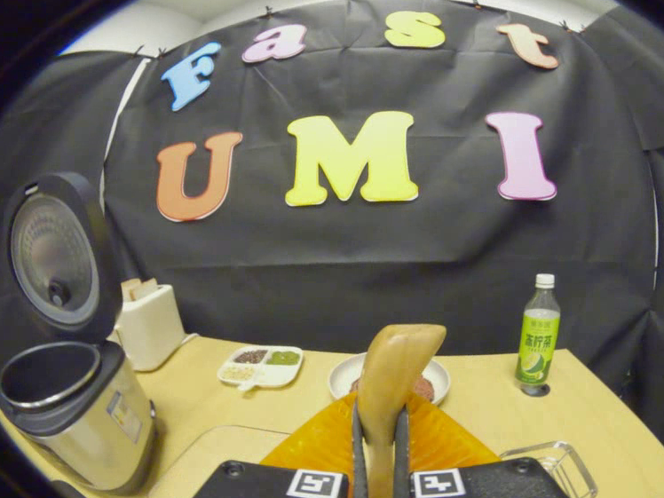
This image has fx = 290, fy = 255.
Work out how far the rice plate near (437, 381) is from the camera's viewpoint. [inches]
Looks like 15.4 in.
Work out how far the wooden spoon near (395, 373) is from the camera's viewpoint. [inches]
Looks like 3.7 in.
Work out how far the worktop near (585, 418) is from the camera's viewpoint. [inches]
Looks like 8.1 in.
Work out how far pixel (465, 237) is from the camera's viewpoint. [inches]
Looks like 25.8 in.
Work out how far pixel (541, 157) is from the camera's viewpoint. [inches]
Looks like 22.6 in.
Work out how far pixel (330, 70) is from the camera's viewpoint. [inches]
Looks like 27.9 in.
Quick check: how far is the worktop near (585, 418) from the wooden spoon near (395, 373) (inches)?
Approximately 16.1 in.
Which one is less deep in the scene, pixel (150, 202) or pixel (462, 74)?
I'd say pixel (462, 74).
